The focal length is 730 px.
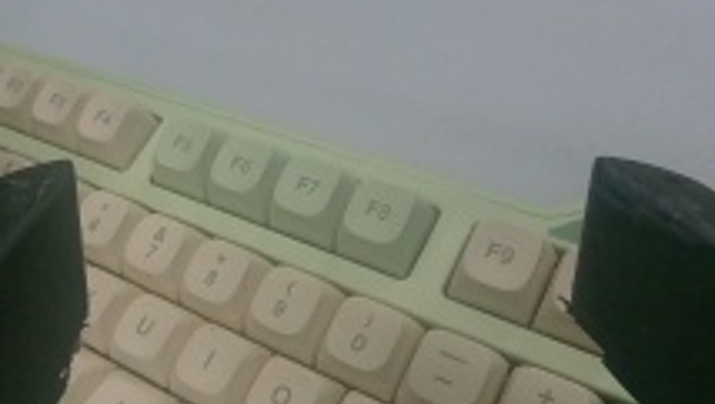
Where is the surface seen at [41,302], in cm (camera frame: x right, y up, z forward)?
(-3.7, -1.2, 8.1)

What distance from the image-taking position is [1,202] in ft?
0.271

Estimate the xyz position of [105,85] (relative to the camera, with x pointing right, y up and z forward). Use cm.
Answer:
(-7.7, 3.6, 21.5)

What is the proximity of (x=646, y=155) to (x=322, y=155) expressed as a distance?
9.3 cm

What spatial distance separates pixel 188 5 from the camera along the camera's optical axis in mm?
281

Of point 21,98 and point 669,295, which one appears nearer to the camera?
point 669,295

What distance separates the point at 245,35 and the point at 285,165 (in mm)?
106

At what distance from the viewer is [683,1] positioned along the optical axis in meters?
0.242

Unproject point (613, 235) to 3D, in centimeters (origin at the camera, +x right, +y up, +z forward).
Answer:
(3.3, -0.4, 9.8)

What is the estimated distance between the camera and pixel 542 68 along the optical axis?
234 mm

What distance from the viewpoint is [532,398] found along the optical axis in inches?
5.42

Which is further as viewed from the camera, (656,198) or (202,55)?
(202,55)

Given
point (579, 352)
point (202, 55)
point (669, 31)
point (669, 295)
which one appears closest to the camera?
point (669, 295)

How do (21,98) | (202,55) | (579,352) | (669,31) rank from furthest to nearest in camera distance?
(202,55) > (669,31) > (21,98) > (579,352)

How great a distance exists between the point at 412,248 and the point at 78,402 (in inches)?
3.22

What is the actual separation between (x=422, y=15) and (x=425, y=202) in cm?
10.7

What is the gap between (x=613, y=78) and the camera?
228mm

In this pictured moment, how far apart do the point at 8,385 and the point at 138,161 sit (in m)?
0.129

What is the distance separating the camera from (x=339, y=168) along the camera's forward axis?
174mm

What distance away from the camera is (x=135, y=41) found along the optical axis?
27.3 cm

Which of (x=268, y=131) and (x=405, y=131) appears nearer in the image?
(x=268, y=131)

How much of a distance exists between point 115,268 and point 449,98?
11.6 centimetres

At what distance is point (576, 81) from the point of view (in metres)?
0.229
